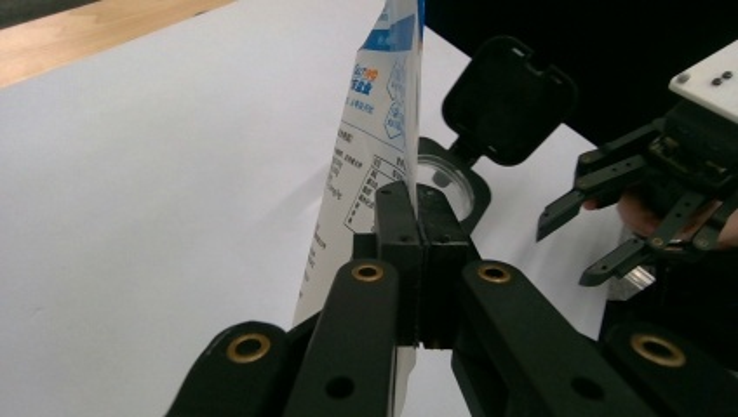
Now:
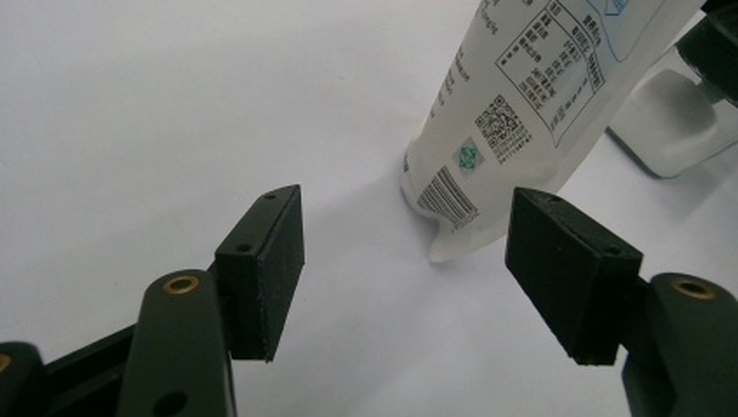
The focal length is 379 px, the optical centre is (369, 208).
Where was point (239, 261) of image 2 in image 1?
on the gripper
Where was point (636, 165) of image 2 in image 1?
hidden
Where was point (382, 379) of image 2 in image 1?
out of view
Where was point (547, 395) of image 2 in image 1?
out of view
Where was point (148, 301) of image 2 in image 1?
on the gripper
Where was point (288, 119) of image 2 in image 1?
out of view
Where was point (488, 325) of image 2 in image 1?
out of view
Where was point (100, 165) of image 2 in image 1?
out of view
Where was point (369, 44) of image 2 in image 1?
[78, 245]
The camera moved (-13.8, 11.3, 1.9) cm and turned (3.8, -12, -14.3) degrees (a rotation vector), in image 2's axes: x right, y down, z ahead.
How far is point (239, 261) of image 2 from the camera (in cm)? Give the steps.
Match in image 1: it moves with the camera, so can't triangulate
Depth: about 7.3 cm
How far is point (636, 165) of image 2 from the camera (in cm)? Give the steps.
Match in image 1: hidden, so can't triangulate
Depth: about 27.2 cm
